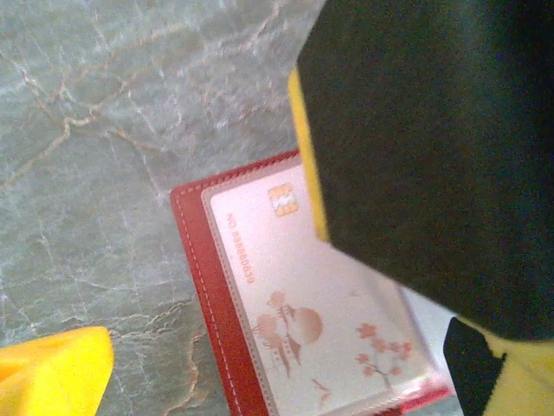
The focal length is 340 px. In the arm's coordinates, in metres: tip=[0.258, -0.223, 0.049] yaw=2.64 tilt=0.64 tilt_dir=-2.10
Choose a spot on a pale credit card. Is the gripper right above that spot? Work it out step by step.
Pale credit card: at (331, 335)
Where the gripper would land: (276, 321)
Error right in the picture ~ 0.019 m
Error up in the picture ~ -0.006 m
Picture right, in the arm's axes = (cos(yaw), sin(yaw)) = (cos(2.64), sin(2.64)) = (-0.877, 0.481)
Picture up, in the arm's axes = (-sin(yaw), cos(yaw)) = (-0.481, -0.877)
Move = error right * picture right + error up * picture up = 0.019 * (-0.877, 0.481) + (-0.006) * (-0.481, -0.877) = (-0.014, 0.014) m
New position = tip + move = (0.258, -0.223) + (-0.014, 0.014) = (0.244, -0.209) m
Length of the move = sqrt((-0.014)**2 + 0.014**2) = 0.01980 m
Lined up (within 0.02 m)? 0.01980 < 0.02, so yes
